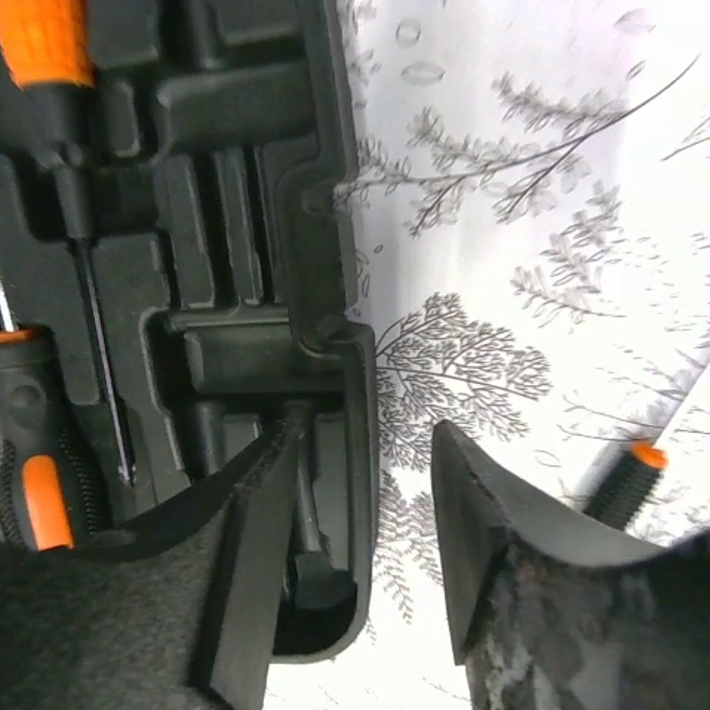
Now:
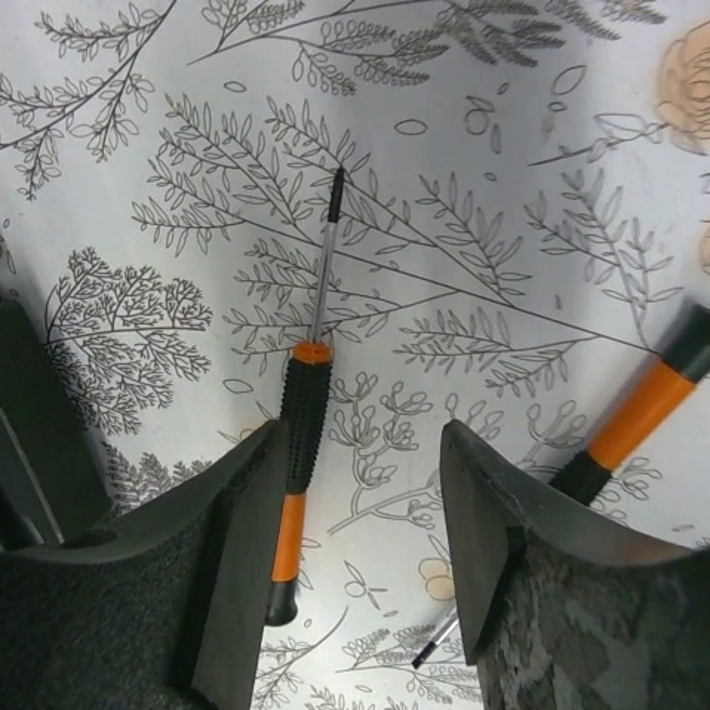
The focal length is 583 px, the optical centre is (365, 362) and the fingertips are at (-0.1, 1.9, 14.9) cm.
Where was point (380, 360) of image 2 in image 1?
[700, 476]
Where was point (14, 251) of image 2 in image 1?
[374, 276]
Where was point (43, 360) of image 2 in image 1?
[376, 388]
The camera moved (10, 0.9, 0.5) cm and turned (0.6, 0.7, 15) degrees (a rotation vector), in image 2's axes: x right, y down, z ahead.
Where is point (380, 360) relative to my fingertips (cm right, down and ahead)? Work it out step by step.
Match in image 1: (700, 476)
Lens distortion: small
With the camera's turn undone = (700, 476) rotated by (-0.6, -0.7, -15) degrees = (710, 392)
Parallax in x = 710 - 380 = 330 px
Pixels from centre = 710 - 365 = 345 px
Depth = (focal length * move right - pixels from centre * move ahead) / parallax = (583 * 10 - 345 * 0.5) / 330 = (5830 - 172.5) / 330 = 5657.5 / 330 = 17.1 cm
Right of the camera = (x - centre x) * depth / focal length = (380 - 365) * 17.1 / 583 = 0.4 cm
Down from the camera = (y - centre y) * depth / focal length = (360 - 362) * 17.1 / 583 = -0.1 cm
Offset = (right, down, depth) - fingertips = (0.4, -0.1, 17.1) - (-0.1, 1.9, 14.9) = (0.5, -2.0, 2.2) cm
Between the fingers? no
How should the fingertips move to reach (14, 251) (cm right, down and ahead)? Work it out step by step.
Match in image 1: (374, 276)
Lens distortion: small
With the camera's turn undone = (374, 276) rotated by (-0.6, -0.7, -15) degrees = (345, 284)
Parallax in x = 345 - 14 = 331 px
Pixels from centre = 345 - 365 = -20 px
Depth = (focal length * move right - pixels from centre * move ahead) / parallax = (583 * 10 - (-20) * 0.5) / 331 = (5830 - (-10)) / 331 = 5840 / 331 = 17.6 cm
Right of the camera ~ -10.8 cm
Down from the camera ~ -3.4 cm
Offset = (right, down, depth) - fingertips = (-10.8, -3.4, 17.6) - (-0.1, 1.9, 14.9) = (-10.7, -5.3, 2.7) cm
Between the fingers? no
